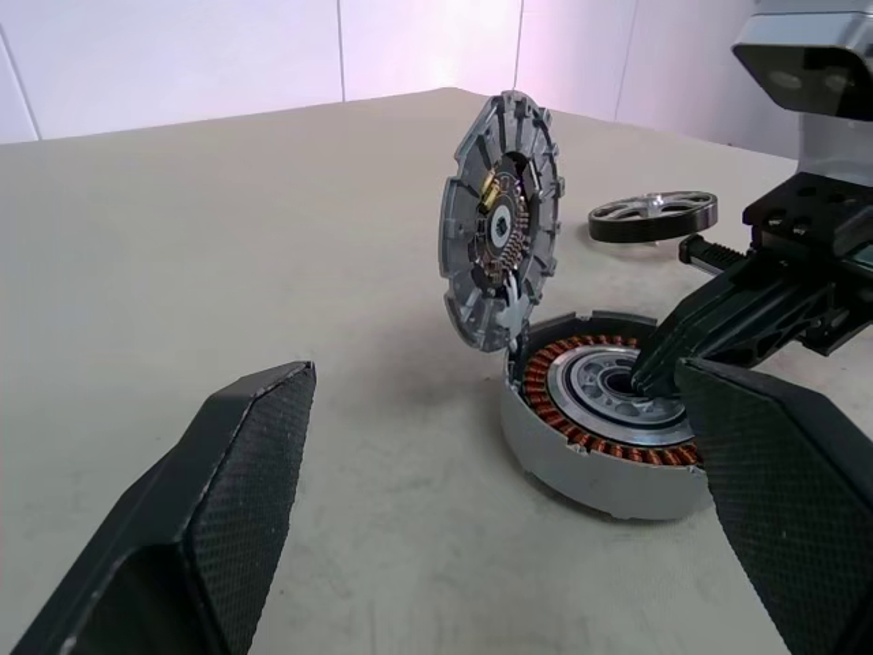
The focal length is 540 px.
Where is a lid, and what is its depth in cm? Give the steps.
Pixel: (498, 221)
Endpoints: (487, 351), (512, 92)
Size in the image = sqrt((512 - 487)**2 + (351 - 92)**2) = 260 px
True size ~ 7.3 cm
Depth = focal length * true size / size in the image = 540 * 7.3 / 260 = 15.2 cm
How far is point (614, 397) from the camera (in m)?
0.17
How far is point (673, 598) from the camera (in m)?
0.14
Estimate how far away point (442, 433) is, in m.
0.19
